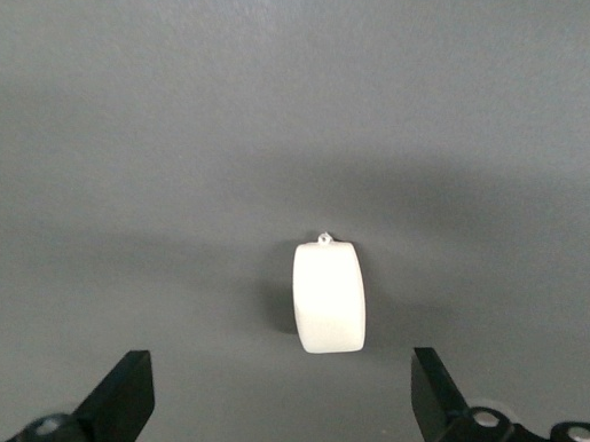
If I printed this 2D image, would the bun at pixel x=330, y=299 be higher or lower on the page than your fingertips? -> In the 2D image, the bun at pixel x=330, y=299 appears higher than the fingertips.
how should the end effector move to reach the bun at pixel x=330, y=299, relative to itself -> Relative to the gripper's fingertips, the bun at pixel x=330, y=299 is positioned 2.0 cm to the right, 1.0 cm up and 6.7 cm forward.
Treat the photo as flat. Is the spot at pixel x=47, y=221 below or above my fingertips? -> In the photo, the spot at pixel x=47, y=221 is above the fingertips.
